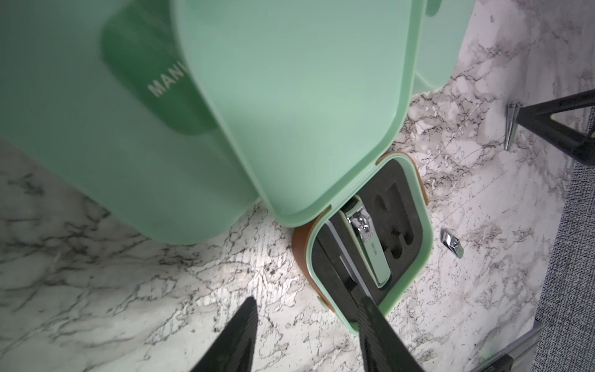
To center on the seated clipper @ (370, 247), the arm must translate right.
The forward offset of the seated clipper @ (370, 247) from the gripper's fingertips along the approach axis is 0.053 meters.
